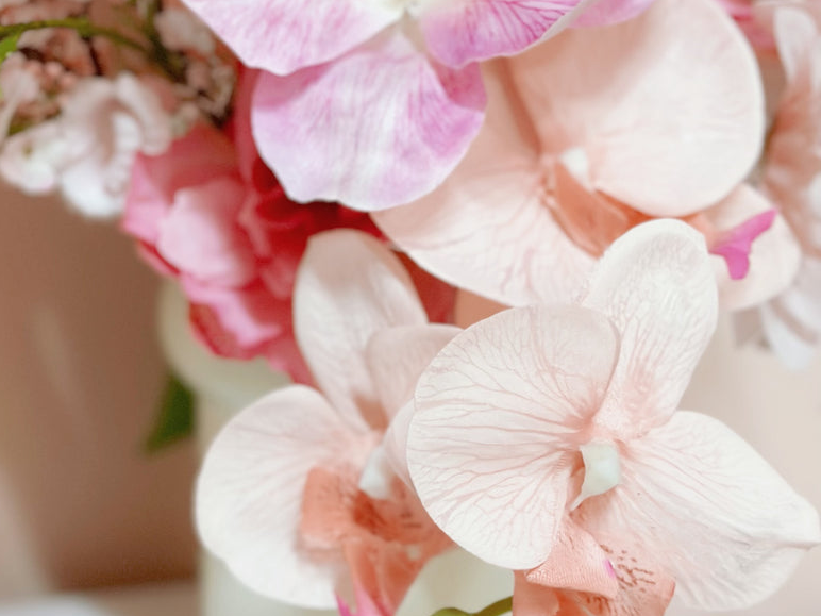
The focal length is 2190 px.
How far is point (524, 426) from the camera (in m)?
0.43
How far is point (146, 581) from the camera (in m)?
0.68
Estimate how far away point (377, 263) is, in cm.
48.5
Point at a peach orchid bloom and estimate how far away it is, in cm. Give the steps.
Position in the image: (331, 452)
Edges: (313, 609), (362, 234)
Size in pixels = √((362 - 313)² + (609 - 234)²) = 378 px
Real size ≈ 8.3 cm
Distance = focal length · real size / size in pixels = 2190 · 8.3 / 378 = 48.1 cm
